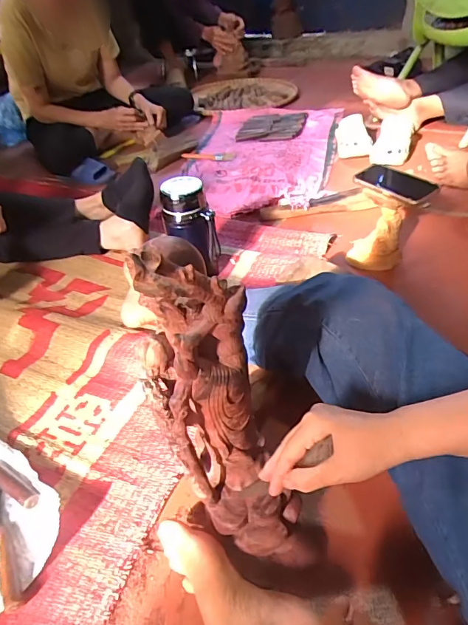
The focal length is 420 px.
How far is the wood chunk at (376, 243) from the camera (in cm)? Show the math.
Endpoints: (382, 206), (382, 271)
Actual size ≈ 13.5 cm
Size in the image = 271 − 206 = 65 px
Depth = focal length × actual size ÷ size in the image = 420 × 13.5 ÷ 65 = 87.2 cm
